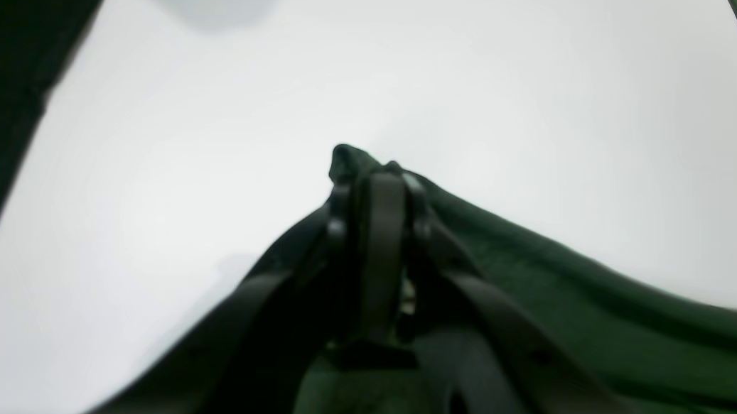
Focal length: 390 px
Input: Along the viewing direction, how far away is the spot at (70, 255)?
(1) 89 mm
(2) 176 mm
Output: 2
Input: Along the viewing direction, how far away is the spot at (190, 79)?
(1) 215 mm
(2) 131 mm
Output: 1
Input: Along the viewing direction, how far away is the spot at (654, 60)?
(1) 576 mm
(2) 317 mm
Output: 2
